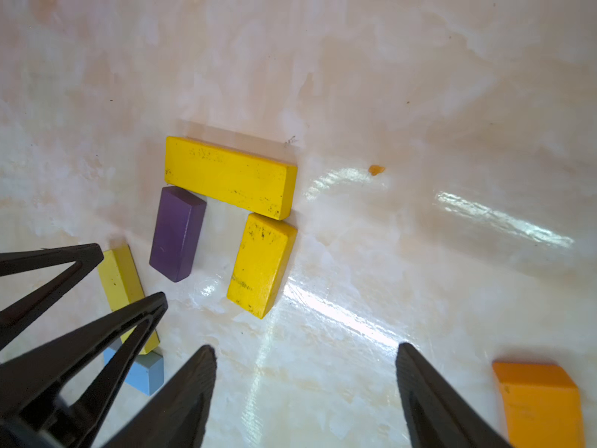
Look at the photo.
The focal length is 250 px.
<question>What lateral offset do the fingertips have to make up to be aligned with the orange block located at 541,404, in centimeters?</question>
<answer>Something like 11.0 centimeters right.</answer>
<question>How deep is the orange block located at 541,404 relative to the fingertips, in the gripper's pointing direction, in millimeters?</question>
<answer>Approximately 6 millimeters.</answer>
